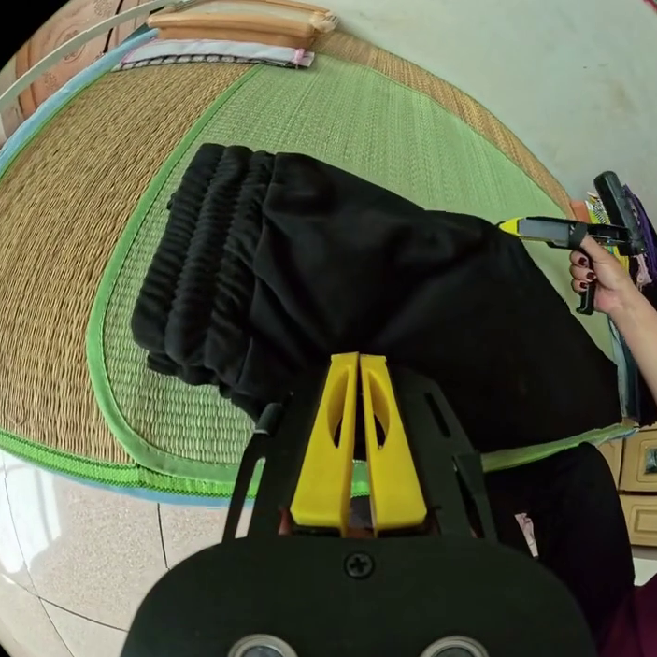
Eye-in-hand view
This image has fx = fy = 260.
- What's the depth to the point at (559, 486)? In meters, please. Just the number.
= 0.430
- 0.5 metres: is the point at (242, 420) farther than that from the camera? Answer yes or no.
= No
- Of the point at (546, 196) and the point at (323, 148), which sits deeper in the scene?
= point at (546, 196)
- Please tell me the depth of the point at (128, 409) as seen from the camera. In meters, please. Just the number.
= 0.235
